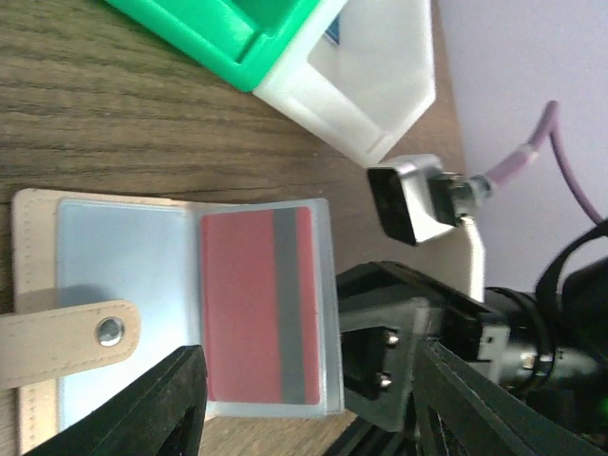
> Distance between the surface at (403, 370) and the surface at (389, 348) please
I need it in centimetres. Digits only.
1.2
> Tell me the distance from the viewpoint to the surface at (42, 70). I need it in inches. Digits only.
5.5
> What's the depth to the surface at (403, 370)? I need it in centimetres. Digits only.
17.0
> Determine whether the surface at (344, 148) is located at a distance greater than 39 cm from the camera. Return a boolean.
False
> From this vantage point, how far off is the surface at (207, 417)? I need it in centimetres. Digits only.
17.5
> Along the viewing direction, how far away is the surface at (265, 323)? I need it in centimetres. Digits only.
16.4
